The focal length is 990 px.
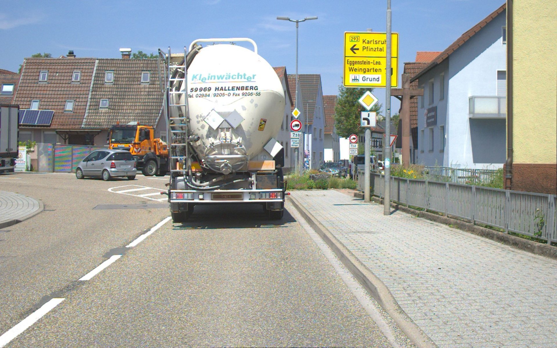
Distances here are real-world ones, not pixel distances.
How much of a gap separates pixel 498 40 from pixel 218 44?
2919 centimetres

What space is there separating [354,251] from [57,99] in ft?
197

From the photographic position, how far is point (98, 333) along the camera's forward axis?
28.3 ft

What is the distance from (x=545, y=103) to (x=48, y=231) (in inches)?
405

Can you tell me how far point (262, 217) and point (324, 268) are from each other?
1064cm

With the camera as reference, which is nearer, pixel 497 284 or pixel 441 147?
pixel 497 284

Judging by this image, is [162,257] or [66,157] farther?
[66,157]

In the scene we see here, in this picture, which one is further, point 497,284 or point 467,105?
point 467,105

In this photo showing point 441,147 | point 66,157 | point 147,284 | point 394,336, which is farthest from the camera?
point 66,157

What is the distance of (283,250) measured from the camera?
51.2ft

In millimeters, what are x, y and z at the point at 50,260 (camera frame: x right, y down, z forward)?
(-3303, 1309, 14497)

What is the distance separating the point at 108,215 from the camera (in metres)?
26.0

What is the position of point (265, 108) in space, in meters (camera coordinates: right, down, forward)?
(-0.23, -1.21, 19.72)

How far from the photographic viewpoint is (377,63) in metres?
27.0

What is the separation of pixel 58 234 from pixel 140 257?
17.2ft

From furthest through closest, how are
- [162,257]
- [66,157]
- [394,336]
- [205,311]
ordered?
[66,157] → [162,257] → [205,311] → [394,336]

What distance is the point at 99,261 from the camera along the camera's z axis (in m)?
14.3

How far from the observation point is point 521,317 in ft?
28.9

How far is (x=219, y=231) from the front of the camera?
65.1 ft

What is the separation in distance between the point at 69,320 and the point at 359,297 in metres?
3.17

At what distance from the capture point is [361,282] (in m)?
11.8

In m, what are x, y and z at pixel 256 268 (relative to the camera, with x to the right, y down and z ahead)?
(-0.27, 1.30, 13.24)

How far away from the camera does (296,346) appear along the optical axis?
8003mm
